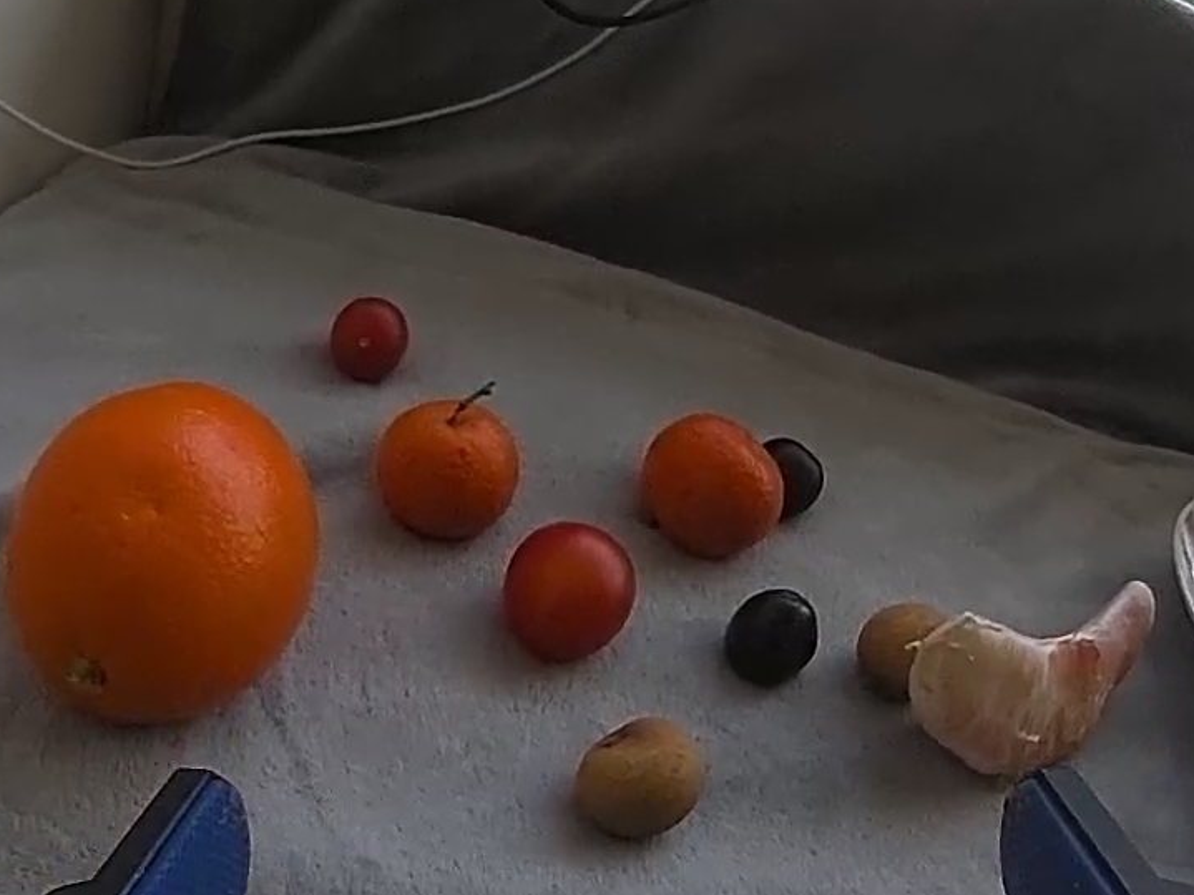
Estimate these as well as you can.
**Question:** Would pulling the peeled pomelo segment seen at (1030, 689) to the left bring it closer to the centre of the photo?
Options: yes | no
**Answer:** yes

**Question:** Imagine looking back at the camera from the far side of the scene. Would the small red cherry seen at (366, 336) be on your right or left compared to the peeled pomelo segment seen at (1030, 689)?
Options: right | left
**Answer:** right

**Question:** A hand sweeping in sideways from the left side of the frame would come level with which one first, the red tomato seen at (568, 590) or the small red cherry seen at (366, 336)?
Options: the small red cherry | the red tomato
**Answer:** the small red cherry

